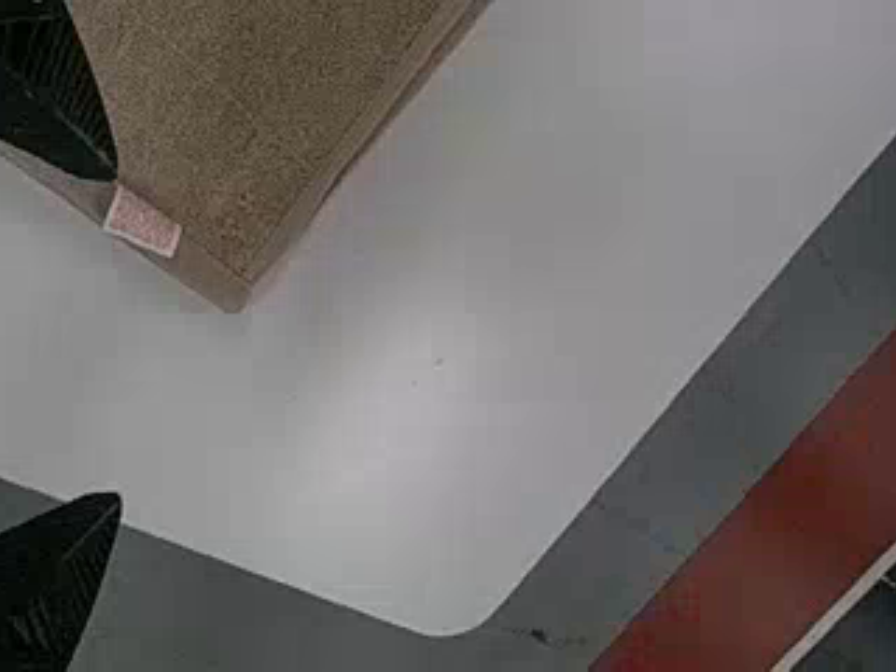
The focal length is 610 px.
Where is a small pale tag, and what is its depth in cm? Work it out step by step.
Location: (141, 219)
Edge pixels: (111, 206), (178, 242)
Span in the image = √((178 - 111)² + (242 - 206)²) = 76 px
True span ≈ 2.7 cm
Distance from the camera = focal length · true span / span in the image = 610 · 2.7 / 76 = 21.7 cm
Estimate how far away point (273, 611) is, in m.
1.407
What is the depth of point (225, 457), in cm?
31.0
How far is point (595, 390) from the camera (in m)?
0.365
